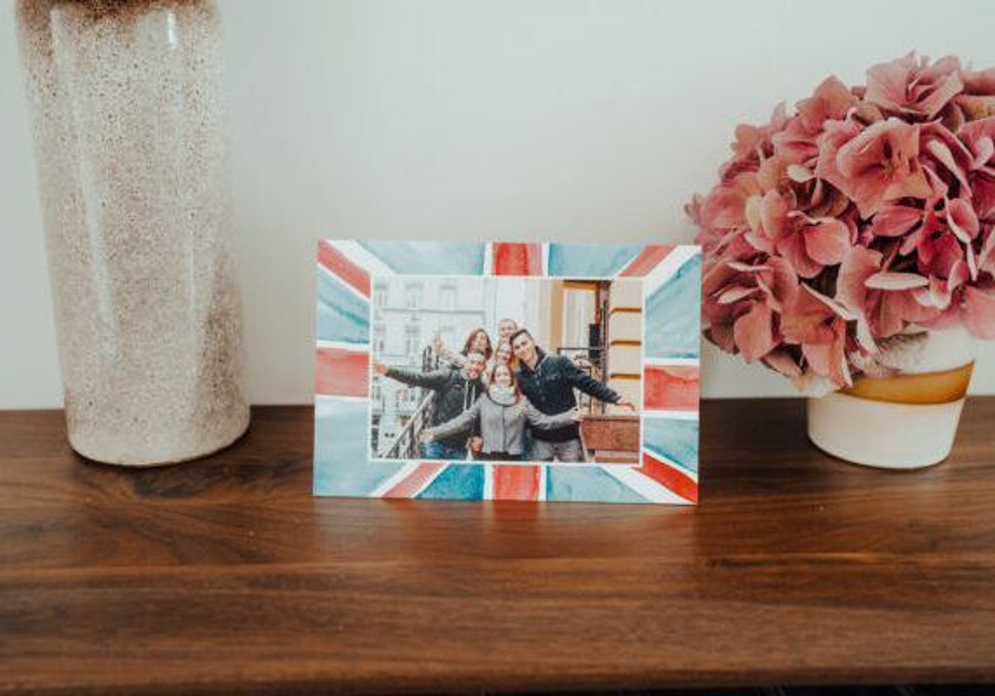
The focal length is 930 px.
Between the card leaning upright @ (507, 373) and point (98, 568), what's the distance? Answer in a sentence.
Measured in 3D, the distance from the card leaning upright @ (507, 373) to point (98, 568) is 159 mm.
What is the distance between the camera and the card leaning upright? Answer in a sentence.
The card leaning upright lies at roughly 356 mm from the camera.
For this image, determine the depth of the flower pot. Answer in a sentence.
The flower pot has a depth from the camera of 380 mm.
